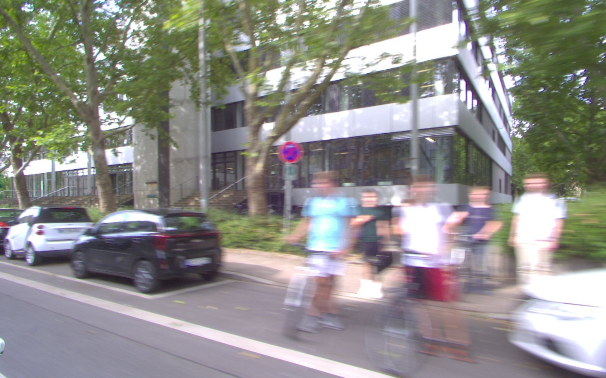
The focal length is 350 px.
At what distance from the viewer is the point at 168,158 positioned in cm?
2565

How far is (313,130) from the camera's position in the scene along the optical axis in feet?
80.0

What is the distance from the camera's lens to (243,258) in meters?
9.26

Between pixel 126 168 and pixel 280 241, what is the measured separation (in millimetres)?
33503

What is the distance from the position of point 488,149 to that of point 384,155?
30.5ft

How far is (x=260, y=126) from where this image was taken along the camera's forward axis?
450 inches

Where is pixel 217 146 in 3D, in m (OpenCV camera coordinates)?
(-7.15, -3.42, 29.79)

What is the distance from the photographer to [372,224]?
6062mm

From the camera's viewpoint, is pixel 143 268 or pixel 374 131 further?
pixel 374 131

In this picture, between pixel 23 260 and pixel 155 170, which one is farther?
pixel 155 170

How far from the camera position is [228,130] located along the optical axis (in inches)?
1146

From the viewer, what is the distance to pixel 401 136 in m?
21.0

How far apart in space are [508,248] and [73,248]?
8.88 meters

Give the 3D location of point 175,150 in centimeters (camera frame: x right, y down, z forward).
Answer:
(-896, -257, 2522)

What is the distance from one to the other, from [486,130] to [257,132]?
84.8ft

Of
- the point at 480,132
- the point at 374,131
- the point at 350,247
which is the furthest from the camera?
the point at 480,132

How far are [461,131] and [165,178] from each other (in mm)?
20130

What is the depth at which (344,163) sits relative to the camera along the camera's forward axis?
32.5 meters

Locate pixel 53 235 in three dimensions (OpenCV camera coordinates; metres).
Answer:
(-6.57, 1.19, 9.48)

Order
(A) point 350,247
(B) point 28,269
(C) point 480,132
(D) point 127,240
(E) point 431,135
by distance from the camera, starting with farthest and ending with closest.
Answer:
(C) point 480,132
(E) point 431,135
(B) point 28,269
(D) point 127,240
(A) point 350,247

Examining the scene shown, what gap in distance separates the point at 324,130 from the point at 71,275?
18.2 metres

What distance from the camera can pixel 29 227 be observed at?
958 centimetres

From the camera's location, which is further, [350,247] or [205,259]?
[205,259]
